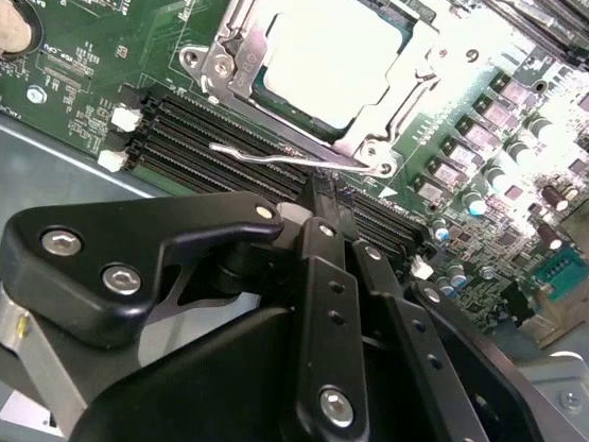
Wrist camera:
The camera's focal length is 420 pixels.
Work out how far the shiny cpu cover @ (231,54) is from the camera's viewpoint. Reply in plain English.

Estimated at 16.1 cm.

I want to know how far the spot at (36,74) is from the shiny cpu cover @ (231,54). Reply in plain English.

Approximately 8.4 cm.

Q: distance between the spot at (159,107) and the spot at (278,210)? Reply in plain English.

Approximately 8.0 cm.

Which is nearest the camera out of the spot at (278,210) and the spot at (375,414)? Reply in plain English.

Going with the spot at (375,414).

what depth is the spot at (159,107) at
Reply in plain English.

Its depth is about 17.3 cm.

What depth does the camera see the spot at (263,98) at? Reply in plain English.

17.1 cm from the camera.

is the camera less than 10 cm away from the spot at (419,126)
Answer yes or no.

no

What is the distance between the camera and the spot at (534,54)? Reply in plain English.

Depth: 16.2 cm.

